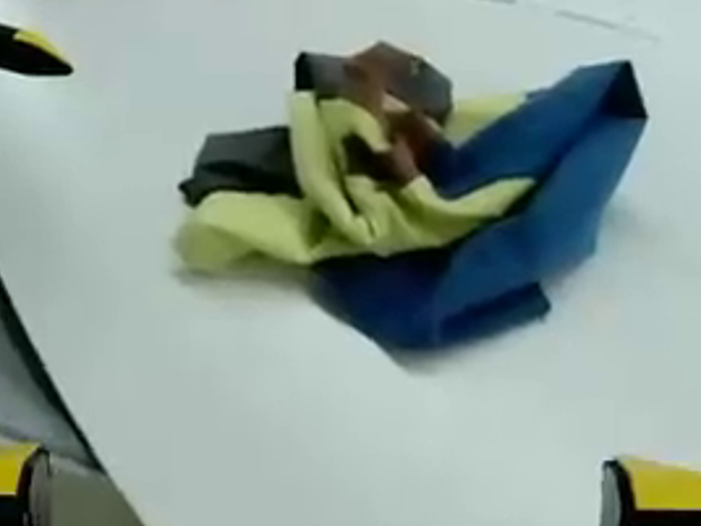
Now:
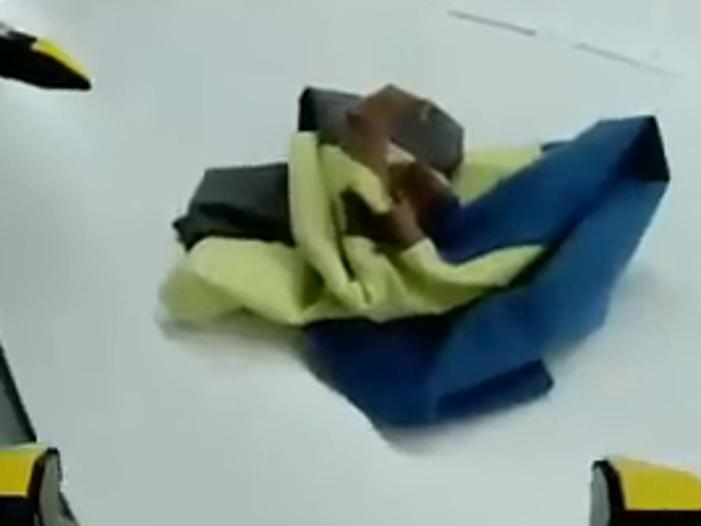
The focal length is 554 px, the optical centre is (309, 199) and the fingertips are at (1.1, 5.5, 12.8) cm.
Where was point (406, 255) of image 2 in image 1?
[405, 191]
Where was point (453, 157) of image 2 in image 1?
[444, 106]
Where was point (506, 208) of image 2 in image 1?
[495, 148]
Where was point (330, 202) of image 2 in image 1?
[332, 149]
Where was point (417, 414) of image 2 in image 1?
[422, 338]
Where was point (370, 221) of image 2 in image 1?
[370, 160]
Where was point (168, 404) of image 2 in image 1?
[185, 346]
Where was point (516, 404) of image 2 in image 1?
[515, 326]
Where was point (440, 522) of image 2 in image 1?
[451, 438]
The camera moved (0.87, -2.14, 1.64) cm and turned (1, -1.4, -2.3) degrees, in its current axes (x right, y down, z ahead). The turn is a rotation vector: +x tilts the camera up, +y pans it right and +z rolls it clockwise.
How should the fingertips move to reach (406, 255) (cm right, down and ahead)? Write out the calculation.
In image 1: (405, 191)
Lens distortion: small
With the camera's turn undone = (405, 191) rotated by (-1, 1.4, 2.3) degrees = (419, 205)
Shift in y = 205 - 255 = -50 px
Pixels from centre = 205 - 199 = 6 px
Depth = (focal length * move down - pixels from centre * move ahead) / shift = (554 * (-2.14) - 6 * 1.64) / (-50) = (-1185.56 - 9.84) / (-50) = -1195.4 / (-50) = 23.9 cm
Right of the camera = (x - centre x) * depth / focal length = (406 - 309) * 23.9 / 554 = 4.2 cm
Down from the camera = (y - centre y) * depth / focal length = (255 - 199) * 23.9 / 554 = 2.4 cm
Offset = (right, down, depth) - fingertips = (4.2, 2.4, 23.9) - (1.1, 5.5, 12.8) = (3.1, -3.1, 11.1) cm
Would closing now pinch that exact spot? no
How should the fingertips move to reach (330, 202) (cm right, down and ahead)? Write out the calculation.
In image 1: (332, 149)
Lens distortion: small
With the camera's turn undone = (332, 149) rotated by (-1, 1.4, 2.3) degrees = (347, 160)
Shift in y = 160 - 202 = -42 px
Pixels from centre = 160 - 199 = -39 px
Depth = (focal length * move down - pixels from centre * move ahead) / shift = (554 * (-2.14) - (-39) * 1.64) / (-42) = (-1185.56 - (-63.96)) / (-42) = -1121.6 / (-42) = 26.7 cm
Right of the camera = (x - centre x) * depth / focal length = (330 - 309) * 26.7 / 554 = 1.0 cm
Down from the camera = (y - centre y) * depth / focal length = (202 - 199) * 26.7 / 554 = 0.1 cm
Offset = (right, down, depth) - fingertips = (1.0, 0.1, 26.7) - (1.1, 5.5, 12.8) = (-0.1, -5.4, 13.9) cm
Would closing now pinch that exact spot? no
